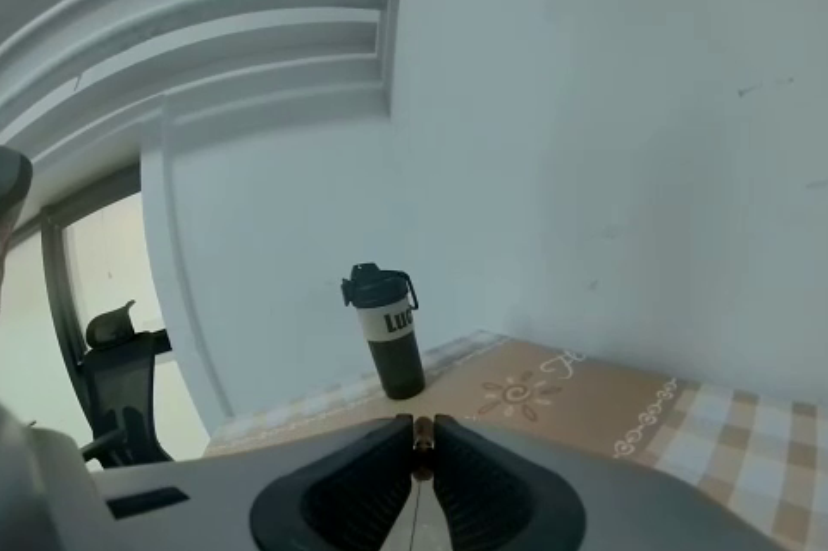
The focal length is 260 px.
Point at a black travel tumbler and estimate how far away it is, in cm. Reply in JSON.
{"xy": [386, 329], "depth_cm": 36.1}
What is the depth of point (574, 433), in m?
0.24
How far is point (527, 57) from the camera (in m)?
0.34
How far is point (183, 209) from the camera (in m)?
0.78
